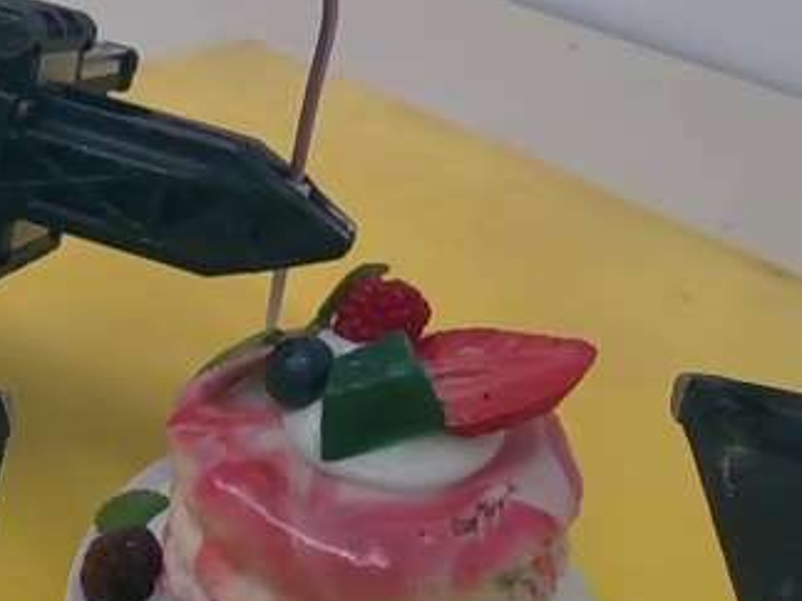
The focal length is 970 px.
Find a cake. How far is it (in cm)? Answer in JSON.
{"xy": [373, 510], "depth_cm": 17.0}
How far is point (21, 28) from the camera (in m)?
0.209
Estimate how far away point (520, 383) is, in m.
0.177
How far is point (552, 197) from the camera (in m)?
0.441
